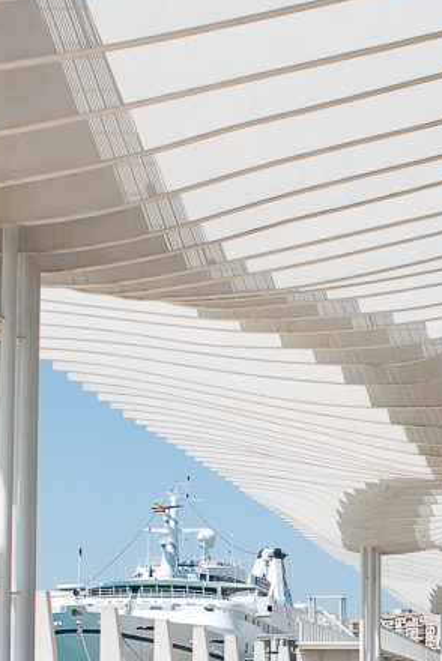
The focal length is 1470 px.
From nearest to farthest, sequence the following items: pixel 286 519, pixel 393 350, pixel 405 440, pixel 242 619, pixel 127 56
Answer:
1. pixel 127 56
2. pixel 393 350
3. pixel 405 440
4. pixel 286 519
5. pixel 242 619

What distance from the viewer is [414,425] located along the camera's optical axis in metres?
29.4

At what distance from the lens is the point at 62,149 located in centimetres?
1458

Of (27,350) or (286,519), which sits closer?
(27,350)

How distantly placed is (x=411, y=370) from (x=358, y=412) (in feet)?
12.6

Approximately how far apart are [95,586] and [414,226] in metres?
43.3

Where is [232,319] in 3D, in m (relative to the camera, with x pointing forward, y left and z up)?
(22.53, -0.17, 0.17)

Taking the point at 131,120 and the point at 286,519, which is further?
the point at 286,519

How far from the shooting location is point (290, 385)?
93.0ft

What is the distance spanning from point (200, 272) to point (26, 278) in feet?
11.6

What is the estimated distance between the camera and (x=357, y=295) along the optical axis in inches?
828

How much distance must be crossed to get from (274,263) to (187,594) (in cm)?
4193

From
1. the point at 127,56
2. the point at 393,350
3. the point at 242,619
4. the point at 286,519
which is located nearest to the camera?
the point at 127,56

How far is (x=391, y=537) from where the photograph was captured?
47524 millimetres

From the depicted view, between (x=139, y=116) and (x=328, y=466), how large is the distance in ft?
74.2

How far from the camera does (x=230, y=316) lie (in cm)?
2235

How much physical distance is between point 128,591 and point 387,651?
1221cm

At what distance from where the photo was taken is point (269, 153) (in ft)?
50.9

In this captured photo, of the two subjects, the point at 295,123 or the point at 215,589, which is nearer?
the point at 295,123

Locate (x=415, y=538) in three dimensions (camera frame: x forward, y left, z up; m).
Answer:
(47.81, -6.40, -6.83)

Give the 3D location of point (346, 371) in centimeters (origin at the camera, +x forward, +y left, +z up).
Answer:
(2622, -224, -74)

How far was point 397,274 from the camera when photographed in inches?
810

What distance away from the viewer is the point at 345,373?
26.3 metres
